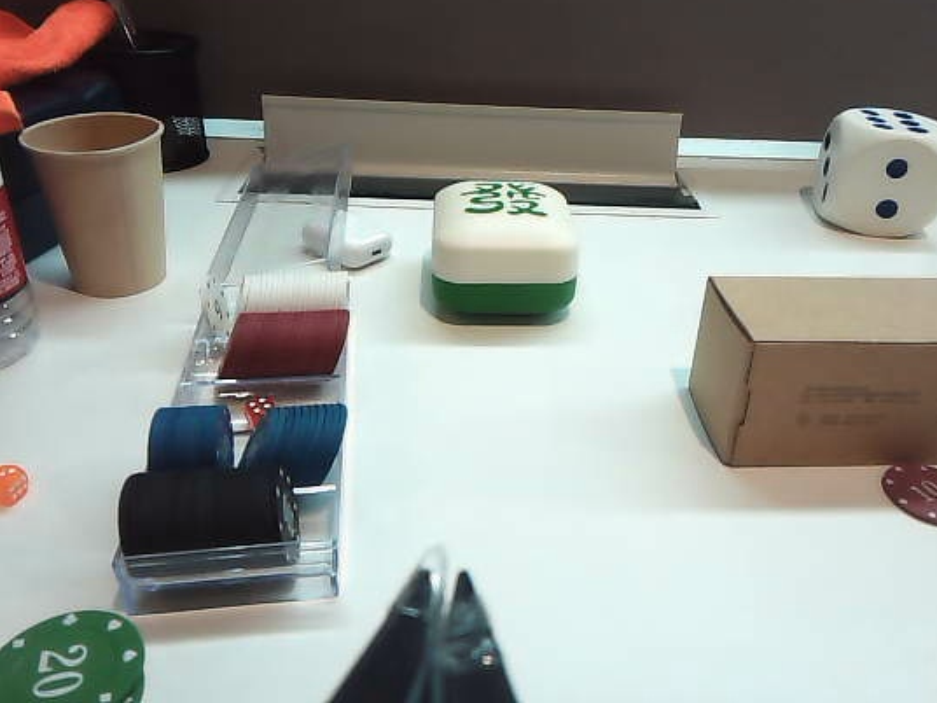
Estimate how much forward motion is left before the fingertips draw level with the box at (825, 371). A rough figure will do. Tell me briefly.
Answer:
22 centimetres ahead.
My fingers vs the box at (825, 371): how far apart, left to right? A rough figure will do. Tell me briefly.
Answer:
Just about 14 centimetres to the right.
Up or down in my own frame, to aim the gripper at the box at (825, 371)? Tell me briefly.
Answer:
Move down.
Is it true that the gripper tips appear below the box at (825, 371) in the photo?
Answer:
Yes.
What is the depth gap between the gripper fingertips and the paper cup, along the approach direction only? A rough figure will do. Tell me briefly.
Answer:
Looks like 34 centimetres.
